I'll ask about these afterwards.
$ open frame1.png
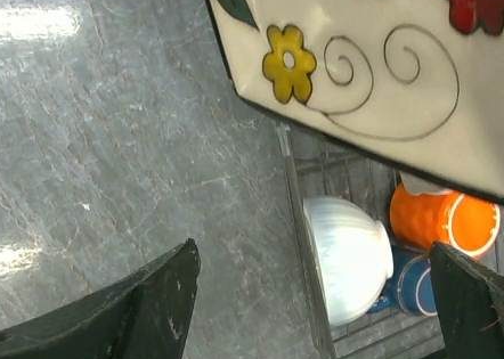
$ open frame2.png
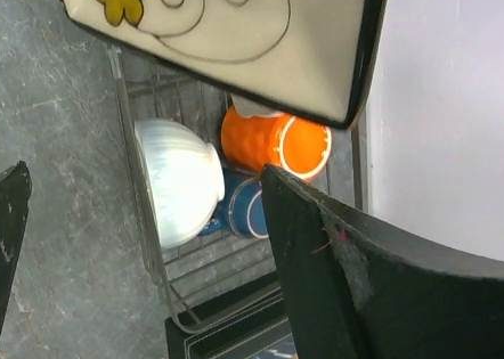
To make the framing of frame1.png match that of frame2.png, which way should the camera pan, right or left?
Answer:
Right
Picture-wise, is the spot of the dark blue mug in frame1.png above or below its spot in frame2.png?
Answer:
Below
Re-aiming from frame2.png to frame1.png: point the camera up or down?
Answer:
Up
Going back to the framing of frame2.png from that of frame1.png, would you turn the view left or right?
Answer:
Right
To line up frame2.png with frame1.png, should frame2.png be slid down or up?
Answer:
Down
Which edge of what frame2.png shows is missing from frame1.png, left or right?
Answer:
Right
